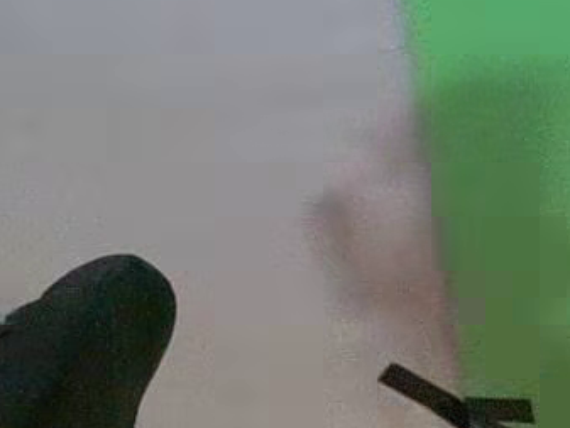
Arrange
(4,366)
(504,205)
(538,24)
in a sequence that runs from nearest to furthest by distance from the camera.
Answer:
(4,366) < (538,24) < (504,205)

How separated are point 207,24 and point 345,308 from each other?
13.9cm

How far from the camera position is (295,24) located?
0.250 meters

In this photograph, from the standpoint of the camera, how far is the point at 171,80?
0.278m

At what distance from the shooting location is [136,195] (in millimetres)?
315

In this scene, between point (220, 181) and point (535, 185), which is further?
point (220, 181)

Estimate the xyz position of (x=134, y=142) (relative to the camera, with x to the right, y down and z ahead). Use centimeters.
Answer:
(-6.3, -3.0, 30.0)

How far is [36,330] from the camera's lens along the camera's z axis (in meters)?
0.078

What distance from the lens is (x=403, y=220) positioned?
28.0cm

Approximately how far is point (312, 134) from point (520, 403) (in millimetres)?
162

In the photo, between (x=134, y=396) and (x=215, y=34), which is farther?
(x=215, y=34)

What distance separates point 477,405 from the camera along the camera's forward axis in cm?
32.3

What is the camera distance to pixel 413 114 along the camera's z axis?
0.253m

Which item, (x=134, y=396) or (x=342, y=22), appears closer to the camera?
(x=134, y=396)

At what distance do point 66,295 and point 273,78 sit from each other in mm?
189

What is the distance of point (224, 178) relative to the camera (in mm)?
297

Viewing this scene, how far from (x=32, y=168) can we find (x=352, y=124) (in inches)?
6.04

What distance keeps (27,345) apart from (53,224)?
27.8cm

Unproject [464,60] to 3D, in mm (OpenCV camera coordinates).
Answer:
(62, -53, 236)

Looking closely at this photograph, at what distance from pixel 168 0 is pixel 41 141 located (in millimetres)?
96

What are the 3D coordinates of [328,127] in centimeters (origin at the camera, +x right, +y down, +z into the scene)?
(1.7, -3.3, 26.8)

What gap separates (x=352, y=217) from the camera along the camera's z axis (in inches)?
11.31

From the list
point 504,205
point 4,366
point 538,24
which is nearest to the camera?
point 4,366
